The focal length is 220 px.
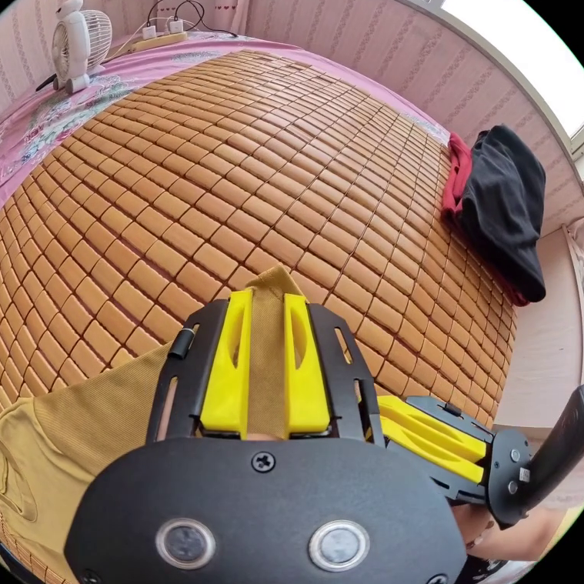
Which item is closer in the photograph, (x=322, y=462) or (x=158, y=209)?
(x=322, y=462)

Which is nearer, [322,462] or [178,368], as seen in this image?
[322,462]

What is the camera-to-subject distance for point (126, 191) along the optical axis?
0.170 metres

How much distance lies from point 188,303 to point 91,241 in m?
0.125

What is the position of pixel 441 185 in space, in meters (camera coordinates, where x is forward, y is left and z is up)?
(0.294, -0.256, 0.177)

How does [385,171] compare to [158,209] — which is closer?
[158,209]

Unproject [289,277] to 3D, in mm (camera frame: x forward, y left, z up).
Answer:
(177, 2, 12)

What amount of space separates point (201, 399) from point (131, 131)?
0.346 metres

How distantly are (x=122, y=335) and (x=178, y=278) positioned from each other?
6.6 centimetres

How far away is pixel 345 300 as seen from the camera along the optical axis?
0.616ft

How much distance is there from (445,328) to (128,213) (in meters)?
0.352

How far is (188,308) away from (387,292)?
179 millimetres

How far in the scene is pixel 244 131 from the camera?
0.751 ft

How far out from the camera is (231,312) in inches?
3.99

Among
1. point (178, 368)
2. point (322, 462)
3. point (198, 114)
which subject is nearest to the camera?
point (322, 462)

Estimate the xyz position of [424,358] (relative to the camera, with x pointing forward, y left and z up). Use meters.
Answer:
(0.190, -0.134, -0.066)

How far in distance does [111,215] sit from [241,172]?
14.3 cm

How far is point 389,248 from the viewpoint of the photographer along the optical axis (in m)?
0.219

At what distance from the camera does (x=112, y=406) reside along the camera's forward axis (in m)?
0.117

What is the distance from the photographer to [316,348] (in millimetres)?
89

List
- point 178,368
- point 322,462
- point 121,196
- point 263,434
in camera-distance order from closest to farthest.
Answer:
point 322,462, point 178,368, point 263,434, point 121,196

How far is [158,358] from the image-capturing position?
0.138 meters

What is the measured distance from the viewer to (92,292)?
13.7 centimetres
